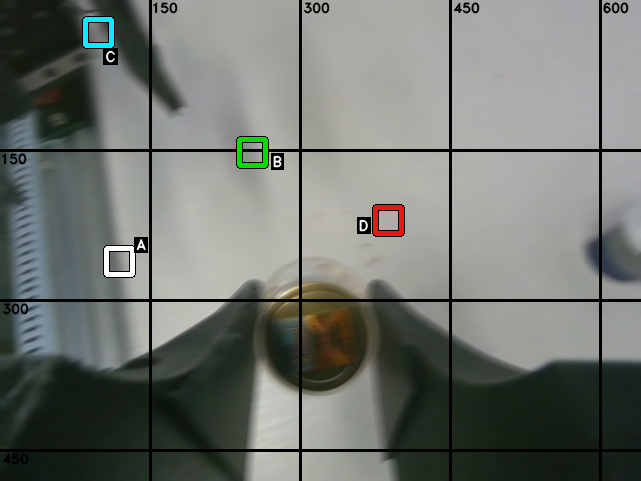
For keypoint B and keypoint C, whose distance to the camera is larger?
keypoint C

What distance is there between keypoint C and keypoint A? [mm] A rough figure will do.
320

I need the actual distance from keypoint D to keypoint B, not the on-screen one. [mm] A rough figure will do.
156

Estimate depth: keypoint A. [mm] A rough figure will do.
392

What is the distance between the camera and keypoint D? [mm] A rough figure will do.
348

